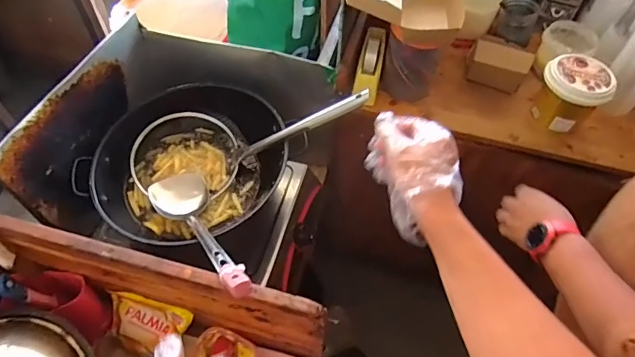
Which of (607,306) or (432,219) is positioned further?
(607,306)

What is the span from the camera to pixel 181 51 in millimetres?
839

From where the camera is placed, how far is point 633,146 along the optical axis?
92.1 cm

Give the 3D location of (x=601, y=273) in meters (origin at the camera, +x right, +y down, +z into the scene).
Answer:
(0.351, 0.118, 0.534)

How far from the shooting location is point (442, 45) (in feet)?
2.741

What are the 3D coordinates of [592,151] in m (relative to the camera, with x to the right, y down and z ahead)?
(0.591, -0.059, 0.928)

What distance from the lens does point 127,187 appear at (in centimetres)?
76.4

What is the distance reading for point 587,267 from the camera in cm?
54.6

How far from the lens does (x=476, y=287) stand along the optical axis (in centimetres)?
42.3

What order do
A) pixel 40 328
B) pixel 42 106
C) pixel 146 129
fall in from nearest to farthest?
pixel 40 328 → pixel 42 106 → pixel 146 129

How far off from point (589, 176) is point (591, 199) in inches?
2.02

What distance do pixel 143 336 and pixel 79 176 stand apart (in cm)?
28.5

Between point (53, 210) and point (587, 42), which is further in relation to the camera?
point (587, 42)

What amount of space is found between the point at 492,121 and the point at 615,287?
51.9cm

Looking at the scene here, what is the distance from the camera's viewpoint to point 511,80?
3.326ft

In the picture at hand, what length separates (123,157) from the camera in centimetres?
77.6

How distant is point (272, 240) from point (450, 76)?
593 millimetres

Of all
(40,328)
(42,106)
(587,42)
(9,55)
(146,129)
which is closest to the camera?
(40,328)

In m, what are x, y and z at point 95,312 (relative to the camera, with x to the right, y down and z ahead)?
(-0.392, 0.237, 0.763)

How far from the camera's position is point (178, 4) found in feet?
4.295

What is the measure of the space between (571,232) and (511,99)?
1.648 feet

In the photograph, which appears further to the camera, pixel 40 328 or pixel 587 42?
pixel 587 42

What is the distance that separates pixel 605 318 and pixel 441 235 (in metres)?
0.224
